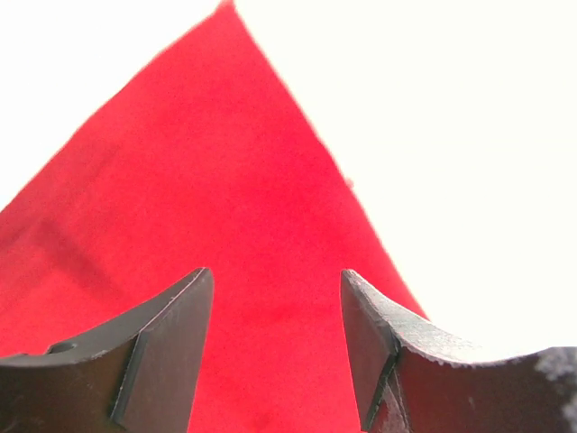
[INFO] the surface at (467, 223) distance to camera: 34.4 cm
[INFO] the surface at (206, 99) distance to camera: 23.3 cm
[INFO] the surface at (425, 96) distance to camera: 30.2 cm
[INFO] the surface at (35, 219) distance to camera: 20.6 cm
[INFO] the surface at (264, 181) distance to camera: 25.5 cm
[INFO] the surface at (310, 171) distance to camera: 26.8 cm
